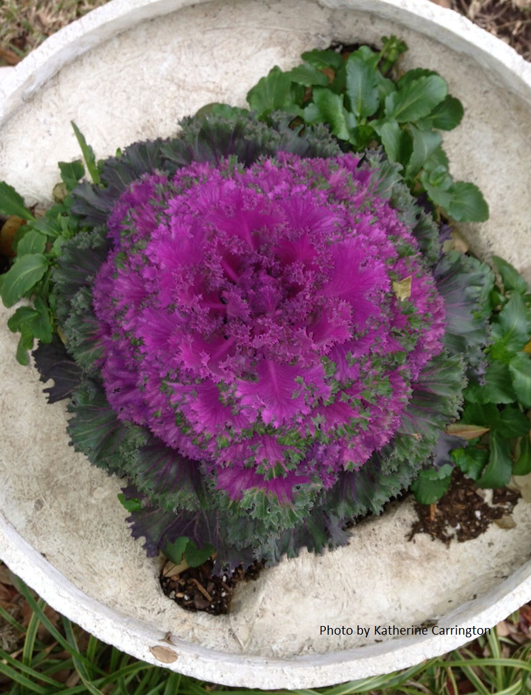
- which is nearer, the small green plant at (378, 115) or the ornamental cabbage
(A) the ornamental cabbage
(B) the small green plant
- (A)
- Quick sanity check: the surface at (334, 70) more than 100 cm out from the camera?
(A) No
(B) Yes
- (A)
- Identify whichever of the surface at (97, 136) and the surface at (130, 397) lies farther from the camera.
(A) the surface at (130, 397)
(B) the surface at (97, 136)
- (B)
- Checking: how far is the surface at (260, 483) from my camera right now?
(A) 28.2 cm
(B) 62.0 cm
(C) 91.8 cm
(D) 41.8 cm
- (B)
